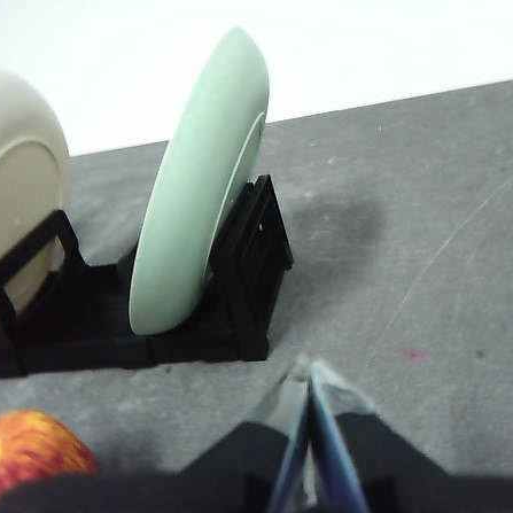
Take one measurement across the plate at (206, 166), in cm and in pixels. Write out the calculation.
True size ~ 17.7 cm
Opposite edges: (138, 333), (255, 46)
Apparent size = sqrt((255 - 138)**2 + (333 - 46)**2) = 310 px
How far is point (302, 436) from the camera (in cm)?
11.2
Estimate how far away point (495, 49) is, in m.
0.687
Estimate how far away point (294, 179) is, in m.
0.567
